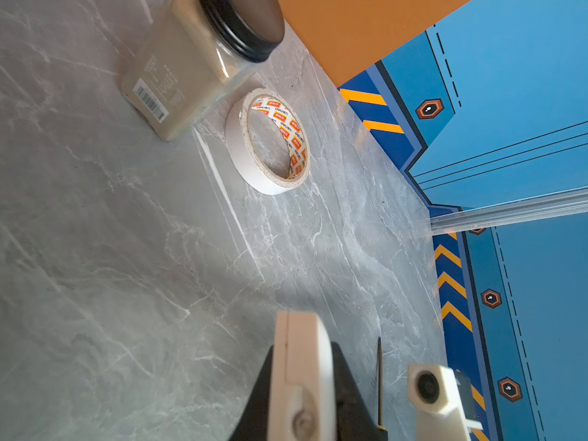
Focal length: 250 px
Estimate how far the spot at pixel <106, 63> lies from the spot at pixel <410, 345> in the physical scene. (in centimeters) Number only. 53.6
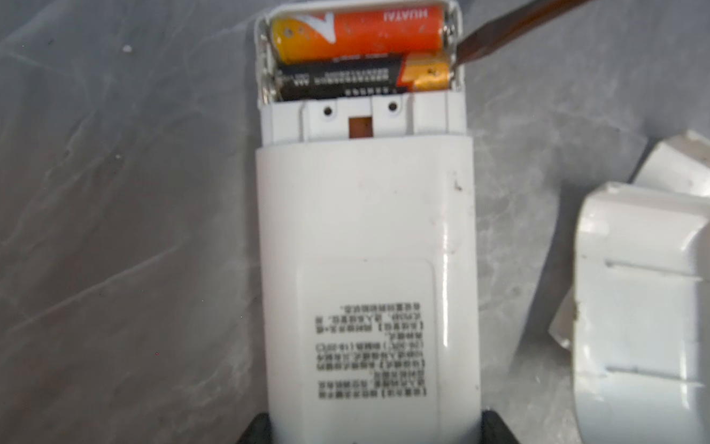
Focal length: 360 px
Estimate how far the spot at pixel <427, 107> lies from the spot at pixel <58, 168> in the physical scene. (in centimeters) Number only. 11.3
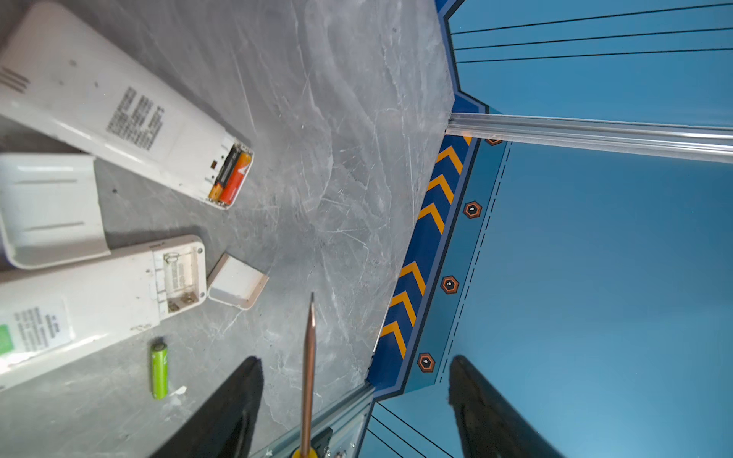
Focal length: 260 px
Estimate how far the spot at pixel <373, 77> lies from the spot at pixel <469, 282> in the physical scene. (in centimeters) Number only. 52.1
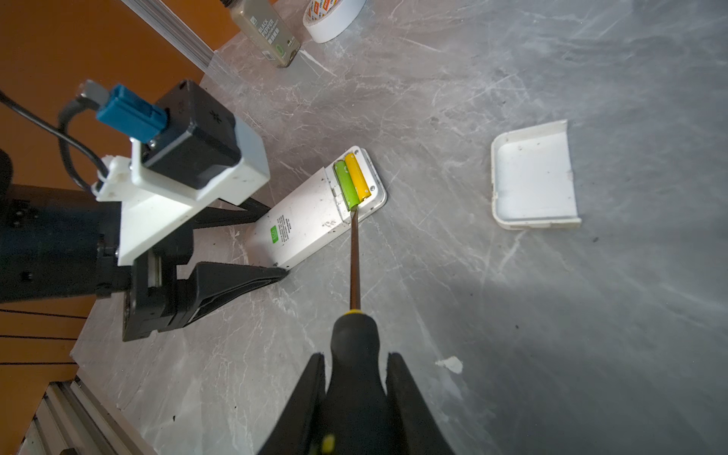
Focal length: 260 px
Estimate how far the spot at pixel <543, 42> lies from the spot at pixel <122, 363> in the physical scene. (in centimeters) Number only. 53.8
